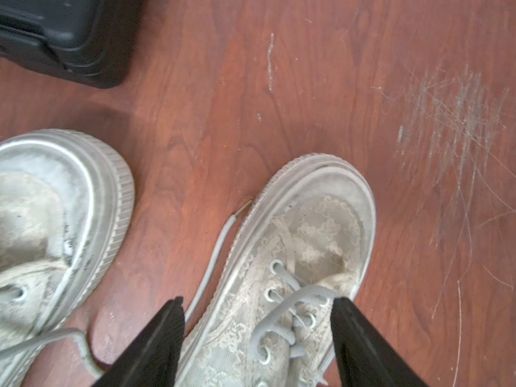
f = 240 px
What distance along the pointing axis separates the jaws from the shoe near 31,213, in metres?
0.058 m forward.
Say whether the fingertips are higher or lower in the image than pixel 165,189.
In the image, the fingertips appear lower than pixel 165,189.
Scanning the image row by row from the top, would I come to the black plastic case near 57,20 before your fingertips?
Yes.
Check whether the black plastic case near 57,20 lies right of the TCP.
no
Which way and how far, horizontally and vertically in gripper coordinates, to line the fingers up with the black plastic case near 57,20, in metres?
It's 0.112 m left and 0.102 m up.
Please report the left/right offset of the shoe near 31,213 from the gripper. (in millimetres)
From here, 141 mm left.
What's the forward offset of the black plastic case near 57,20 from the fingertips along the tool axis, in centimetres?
Around 8.9 cm forward.
